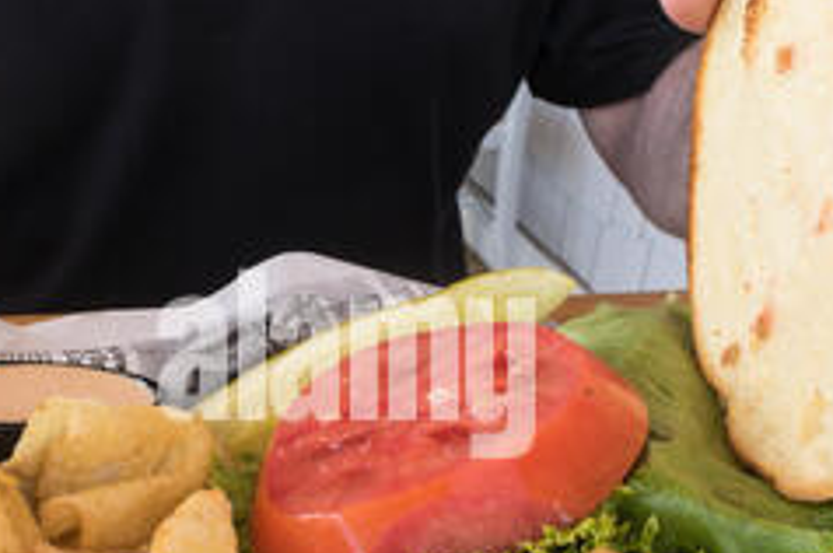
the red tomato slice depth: 33 centimeters
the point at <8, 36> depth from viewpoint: 50 centimeters
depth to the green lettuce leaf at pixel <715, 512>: 34 centimeters
